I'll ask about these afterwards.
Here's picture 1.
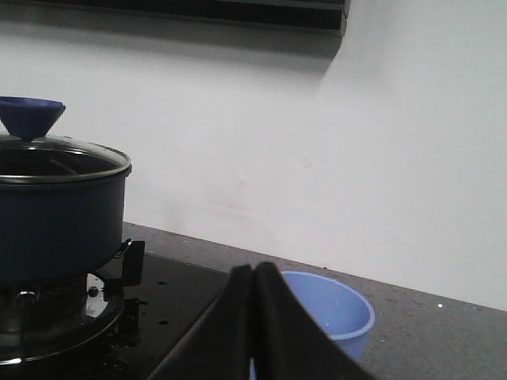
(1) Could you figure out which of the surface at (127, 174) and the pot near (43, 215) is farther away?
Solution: Of the surface at (127, 174) and the pot near (43, 215), the more distant from the viewpoint is the surface at (127, 174).
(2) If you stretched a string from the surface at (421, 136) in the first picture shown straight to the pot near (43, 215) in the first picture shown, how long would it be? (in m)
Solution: Measured point to point, the surface at (421, 136) in the first picture shown and the pot near (43, 215) in the first picture shown are 0.430 m apart.
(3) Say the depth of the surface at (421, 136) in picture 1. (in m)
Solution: The distance between the lens and the surface at (421, 136) in picture 1 is 0.532 m.
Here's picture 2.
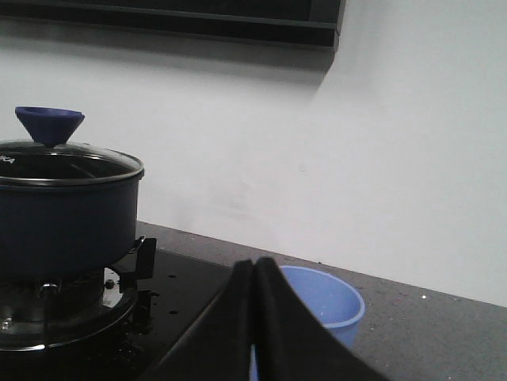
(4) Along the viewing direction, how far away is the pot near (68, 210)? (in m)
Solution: The distance between the lens and the pot near (68, 210) is 0.314 m.
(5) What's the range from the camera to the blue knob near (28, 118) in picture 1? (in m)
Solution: The blue knob near (28, 118) in picture 1 is at a depth of 0.361 m.
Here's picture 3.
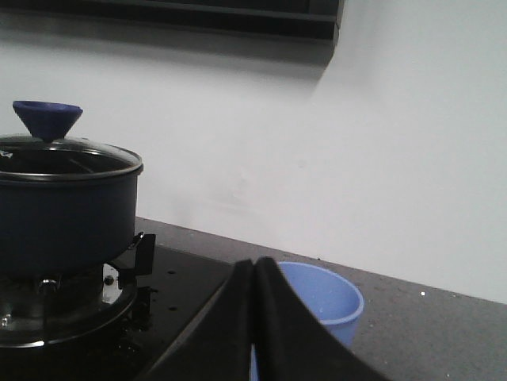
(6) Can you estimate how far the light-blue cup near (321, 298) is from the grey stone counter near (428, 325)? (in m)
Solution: A string stretched from the grey stone counter near (428, 325) to the light-blue cup near (321, 298) would measure 0.217 m.
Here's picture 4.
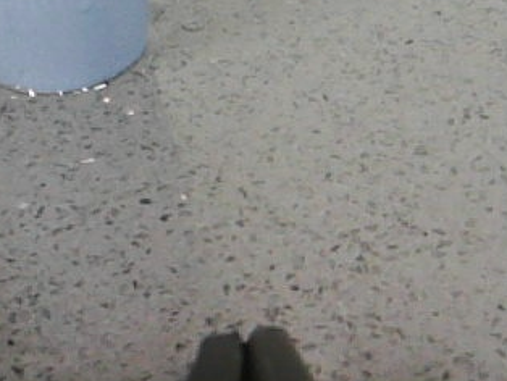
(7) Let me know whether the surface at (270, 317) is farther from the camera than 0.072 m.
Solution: yes
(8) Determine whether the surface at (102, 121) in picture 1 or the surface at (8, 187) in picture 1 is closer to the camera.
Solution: Weighing the surface at (102, 121) in picture 1 against the surface at (8, 187) in picture 1 for camera distance, the nearer is the surface at (8, 187) in picture 1.
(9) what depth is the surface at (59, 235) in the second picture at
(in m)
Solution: The surface at (59, 235) in the second picture has a depth from the camera of 0.315 m.
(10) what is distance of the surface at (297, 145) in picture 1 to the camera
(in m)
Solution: Along the camera's viewing axis, the surface at (297, 145) in picture 1 is 0.579 m out.
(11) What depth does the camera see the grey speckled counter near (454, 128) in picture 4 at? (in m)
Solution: The camera is separated from the grey speckled counter near (454, 128) in picture 4 by 0.223 m.
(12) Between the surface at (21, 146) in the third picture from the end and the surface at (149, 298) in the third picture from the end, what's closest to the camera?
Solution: Comparing the surface at (21, 146) in the third picture from the end with the surface at (149, 298) in the third picture from the end, the nearer to the camera is the surface at (21, 146) in the third picture from the end.
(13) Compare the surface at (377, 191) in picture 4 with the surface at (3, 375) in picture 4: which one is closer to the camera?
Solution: When the surface at (377, 191) in picture 4 and the surface at (3, 375) in picture 4 are compared by distance to the camera, the closer is the surface at (3, 375) in picture 4.
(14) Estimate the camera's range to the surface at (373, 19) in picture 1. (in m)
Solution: The z-distance from the camera to the surface at (373, 19) in picture 1 is 0.521 m.
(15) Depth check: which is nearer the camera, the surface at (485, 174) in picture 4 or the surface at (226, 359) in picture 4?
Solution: Of the surface at (485, 174) in picture 4 and the surface at (226, 359) in picture 4, the shallower in depth is the surface at (226, 359) in picture 4.
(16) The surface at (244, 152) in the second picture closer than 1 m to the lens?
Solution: yes
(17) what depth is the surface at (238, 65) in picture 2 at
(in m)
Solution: The surface at (238, 65) in picture 2 is at a depth of 0.583 m.
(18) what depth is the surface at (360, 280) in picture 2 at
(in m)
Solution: Measured from the camera, the surface at (360, 280) in picture 2 is 0.552 m away.
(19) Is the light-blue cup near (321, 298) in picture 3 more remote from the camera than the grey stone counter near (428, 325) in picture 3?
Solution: no
